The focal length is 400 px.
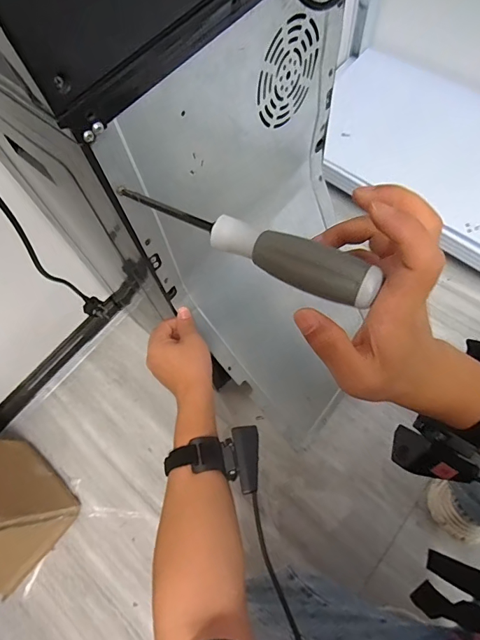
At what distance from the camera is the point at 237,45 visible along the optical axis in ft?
1.08

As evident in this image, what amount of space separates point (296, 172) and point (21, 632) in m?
0.95

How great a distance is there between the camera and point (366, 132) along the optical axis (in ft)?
4.24

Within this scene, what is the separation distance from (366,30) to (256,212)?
2.943ft

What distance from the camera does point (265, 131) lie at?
1.401 feet

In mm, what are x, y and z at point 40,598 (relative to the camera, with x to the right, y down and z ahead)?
(-382, 534, 776)

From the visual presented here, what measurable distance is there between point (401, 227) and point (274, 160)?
1.037ft

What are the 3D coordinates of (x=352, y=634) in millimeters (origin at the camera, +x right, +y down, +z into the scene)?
(138, 384, 495)

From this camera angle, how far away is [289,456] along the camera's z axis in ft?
2.77

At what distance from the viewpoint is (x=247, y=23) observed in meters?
0.33

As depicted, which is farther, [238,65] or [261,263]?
[238,65]

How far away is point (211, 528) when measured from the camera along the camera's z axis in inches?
14.44

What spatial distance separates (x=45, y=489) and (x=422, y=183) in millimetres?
1335

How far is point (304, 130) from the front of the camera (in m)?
0.51

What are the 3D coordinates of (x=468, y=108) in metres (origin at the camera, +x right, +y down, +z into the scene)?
(0.590, -0.545, 1.045)

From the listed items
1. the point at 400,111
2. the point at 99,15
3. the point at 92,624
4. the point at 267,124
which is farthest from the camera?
the point at 400,111

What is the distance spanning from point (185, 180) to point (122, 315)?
0.67m

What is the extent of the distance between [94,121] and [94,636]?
886mm

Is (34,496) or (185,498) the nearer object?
(185,498)

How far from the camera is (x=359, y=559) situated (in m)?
0.77

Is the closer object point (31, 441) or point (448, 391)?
point (448, 391)

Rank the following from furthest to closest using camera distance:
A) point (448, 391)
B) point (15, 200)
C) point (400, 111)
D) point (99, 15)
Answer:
point (400, 111) > point (15, 200) > point (448, 391) > point (99, 15)

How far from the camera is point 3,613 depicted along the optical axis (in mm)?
775
